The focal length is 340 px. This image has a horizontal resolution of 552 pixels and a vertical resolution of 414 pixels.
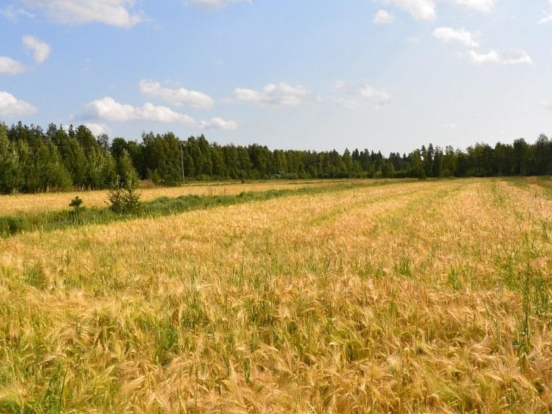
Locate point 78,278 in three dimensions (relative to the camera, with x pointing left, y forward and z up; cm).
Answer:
(291, 496, -105)

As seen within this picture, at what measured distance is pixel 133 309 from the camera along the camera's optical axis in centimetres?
342

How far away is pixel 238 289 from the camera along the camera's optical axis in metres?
4.12

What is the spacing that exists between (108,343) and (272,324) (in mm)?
1512

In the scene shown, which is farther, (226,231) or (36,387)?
(226,231)

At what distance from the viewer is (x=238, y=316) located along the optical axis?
328 cm

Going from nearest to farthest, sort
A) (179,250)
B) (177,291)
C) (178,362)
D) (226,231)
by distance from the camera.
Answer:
1. (178,362)
2. (177,291)
3. (179,250)
4. (226,231)

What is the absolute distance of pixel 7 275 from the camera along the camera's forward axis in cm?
487

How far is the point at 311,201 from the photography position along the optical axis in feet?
77.1

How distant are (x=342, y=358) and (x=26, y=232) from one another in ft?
39.0

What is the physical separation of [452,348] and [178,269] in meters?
4.03

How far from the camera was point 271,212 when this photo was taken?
1703cm

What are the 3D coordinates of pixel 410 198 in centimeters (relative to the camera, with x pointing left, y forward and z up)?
(-988, 2473, 61)

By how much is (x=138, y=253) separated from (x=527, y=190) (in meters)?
38.5

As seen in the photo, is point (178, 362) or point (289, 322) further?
point (289, 322)

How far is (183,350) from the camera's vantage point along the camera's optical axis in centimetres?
283

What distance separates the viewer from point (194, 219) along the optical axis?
14110 millimetres

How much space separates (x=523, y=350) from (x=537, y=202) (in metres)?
20.1

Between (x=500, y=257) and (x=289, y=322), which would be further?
(x=500, y=257)

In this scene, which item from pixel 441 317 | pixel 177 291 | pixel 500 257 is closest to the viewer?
pixel 441 317

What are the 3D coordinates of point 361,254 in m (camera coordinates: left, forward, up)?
(-1.55, 6.12, -0.87)

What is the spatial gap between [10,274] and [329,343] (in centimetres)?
481

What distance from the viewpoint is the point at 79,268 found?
545 centimetres
